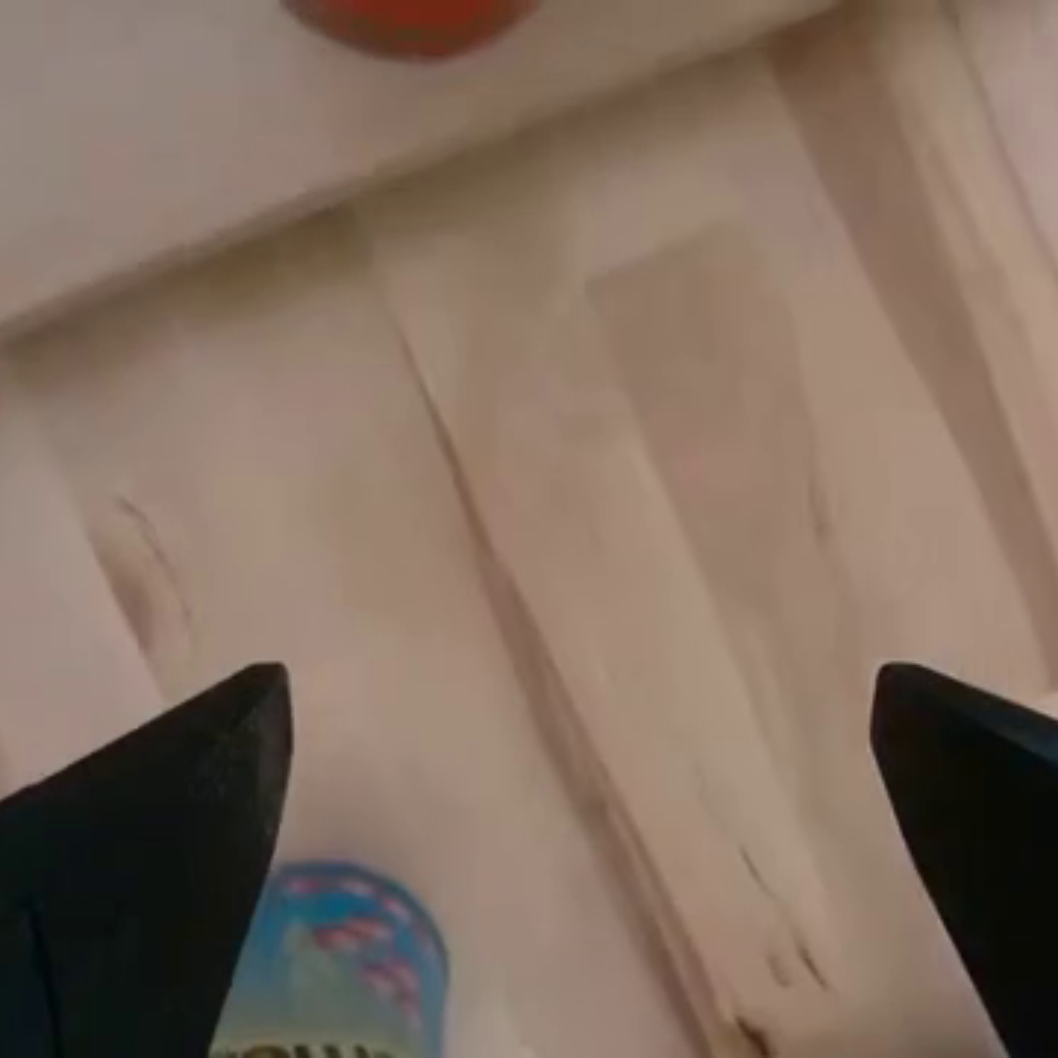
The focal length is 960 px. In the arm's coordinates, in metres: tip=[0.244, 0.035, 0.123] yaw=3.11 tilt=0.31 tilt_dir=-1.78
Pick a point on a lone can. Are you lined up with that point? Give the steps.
Lone can: pixel (333, 947)
Where the gripper would land: (522, 577)
Gap right in the image ≈ -0.041 m
Gap up in the image ≈ -0.067 m
Image right, in the arm's axes = (cos(yaw), sin(yaw)) = (cos(3.11), sin(3.11)) = (-1.000, 0.032)
Image up, in the arm's axes = (-sin(yaw), cos(yaw)) = (-0.032, -1.000)
Move = gap right × image right + gap up × image up = -0.041 × (-1.000, 0.032) + (-0.067) × (-0.032, -1.000) = (0.043, 0.066) m
Target = tip + move = (0.244, 0.035) + (0.043, 0.066) = (0.287, 0.101) m
Length of the move = √(0.043² + 0.066²) = 0.079 m
Lined up (within 0.02 m)? 0.079 ≥ 0.02, so no
